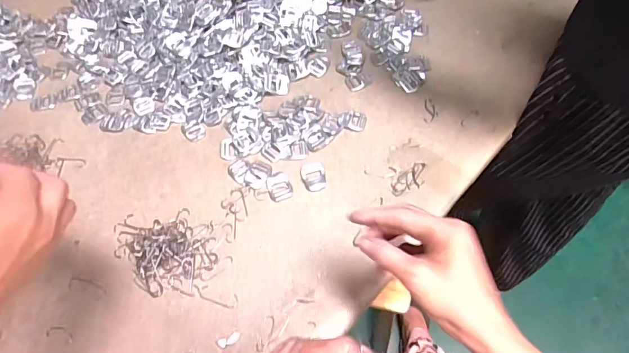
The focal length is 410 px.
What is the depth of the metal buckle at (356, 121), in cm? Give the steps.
Endpoints: (356, 111), (356, 132)
Actual size ≈ 2.9 cm
Size in pixels = 132 - 111 = 21 px
Depth = focal length × actual size / size in pixels = 410 × 2.9 / 21 = 56.6 cm
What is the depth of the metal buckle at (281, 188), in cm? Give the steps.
Endpoints: (273, 173), (284, 199)
Actual size ≈ 3.6 cm
Size in pixels = √((284 - 273)² + (199 - 173)²) = 28 px
Depth = focal length × actual size / size in pixels = 410 × 3.6 / 28 = 52.7 cm
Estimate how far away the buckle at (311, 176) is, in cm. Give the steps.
Endpoints: (313, 162), (313, 192)
Actual size ≈ 3.8 cm
Size in pixels = 192 - 162 = 30 px
Depth = focal length × actual size / size in pixels = 410 × 3.8 / 30 = 51.9 cm
